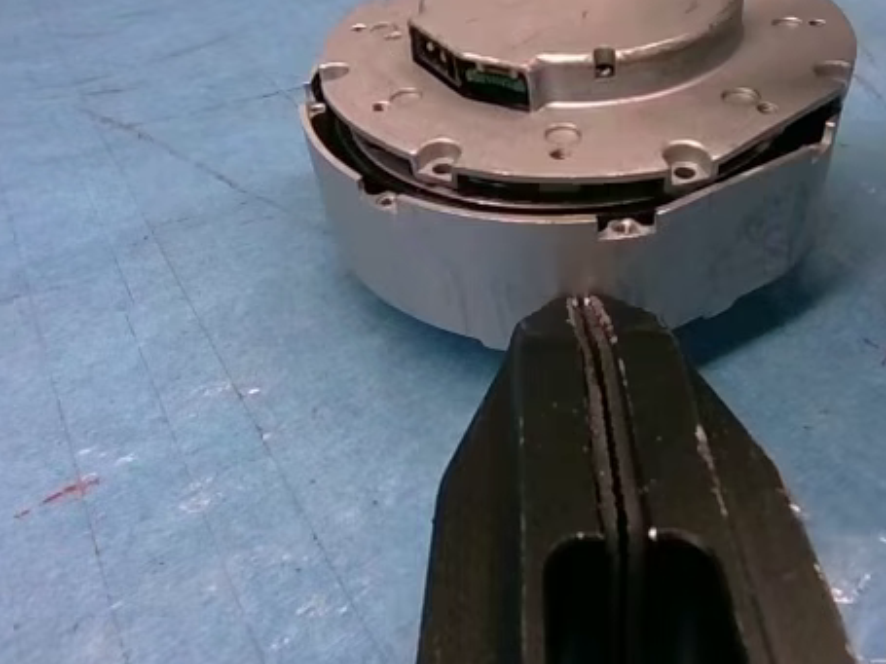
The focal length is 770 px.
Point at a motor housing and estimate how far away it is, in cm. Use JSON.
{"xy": [472, 283], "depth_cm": 10.8}
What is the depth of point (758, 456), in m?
0.068
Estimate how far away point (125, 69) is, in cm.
23.1
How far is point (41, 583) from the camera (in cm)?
10.3
